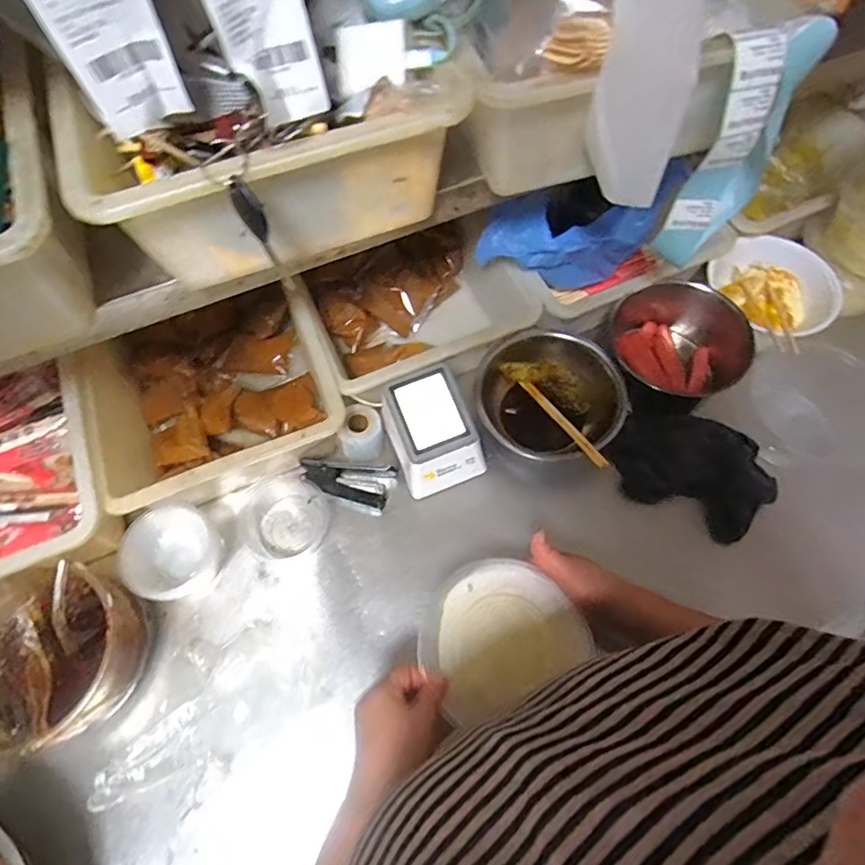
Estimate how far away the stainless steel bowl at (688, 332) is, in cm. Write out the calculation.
Endpoints: (608, 340), (755, 340)
Physical size ≈ 19.6 cm
Size in pixels = 755 - 608 = 147 px
Focal length ≈ 530 px
Distance from the camera = focal length * physical size / size in pixels = 530 * 19.6 / 147 = 70.7 cm
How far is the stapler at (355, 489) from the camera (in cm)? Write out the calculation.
Endpoints: (300, 461), (387, 494)
Physical size ≈ 11.7 cm
Size in pixels = sqrt((387 - 300)^2 + (494 - 461)^2) = 93 px
Distance from the camera = focal length * physical size / size in pixels = 530 * 11.7 / 93 = 66.7 cm
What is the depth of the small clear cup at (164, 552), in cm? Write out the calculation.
Endpoints: (117, 552), (224, 552)
Physical size ≈ 12.2 cm
Size in pixels = 224 - 117 = 107 px
Distance from the camera = focal length * physical size / size in pixels = 530 * 12.2 / 107 = 60.4 cm
